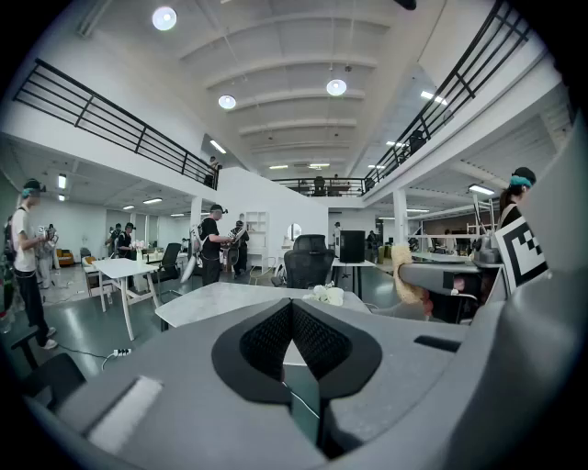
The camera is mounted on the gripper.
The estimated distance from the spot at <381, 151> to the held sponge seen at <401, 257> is 18.6 ft.
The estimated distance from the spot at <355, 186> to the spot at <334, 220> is 5.6 ft.
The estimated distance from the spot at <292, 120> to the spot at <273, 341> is 20.8 ft.
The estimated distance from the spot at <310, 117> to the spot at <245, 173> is 10.7 ft.
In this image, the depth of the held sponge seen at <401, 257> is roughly 0.6 ft.
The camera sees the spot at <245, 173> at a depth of 14.4 ft.
